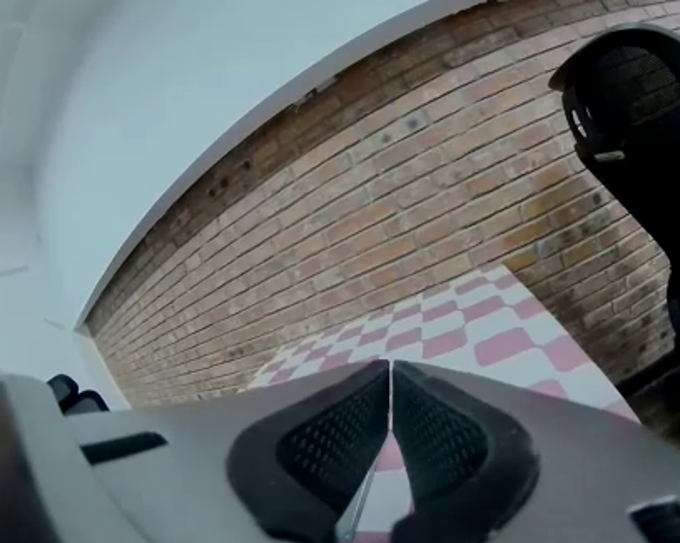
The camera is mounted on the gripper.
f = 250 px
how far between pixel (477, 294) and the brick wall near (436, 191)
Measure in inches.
That's roughly 11.6 in.
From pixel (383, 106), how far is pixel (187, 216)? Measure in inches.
approx 33.9 in
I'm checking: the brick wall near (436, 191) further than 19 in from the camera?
yes
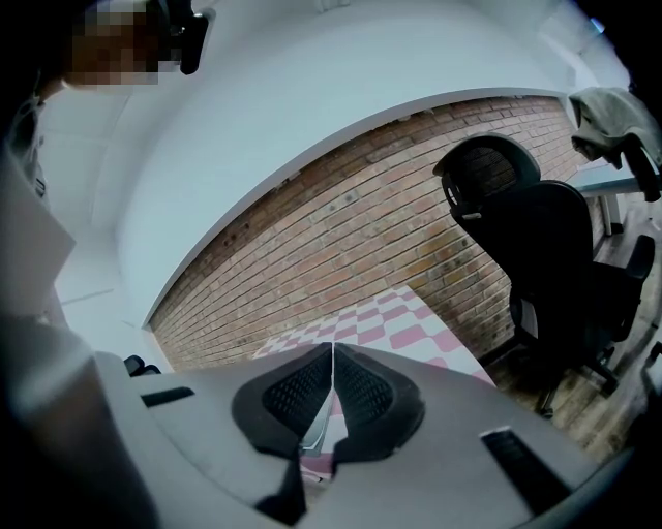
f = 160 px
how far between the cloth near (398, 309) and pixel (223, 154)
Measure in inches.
That's roughly 41.6 in.
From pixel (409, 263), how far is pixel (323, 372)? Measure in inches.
approx 25.8 in
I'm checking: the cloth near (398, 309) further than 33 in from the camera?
no
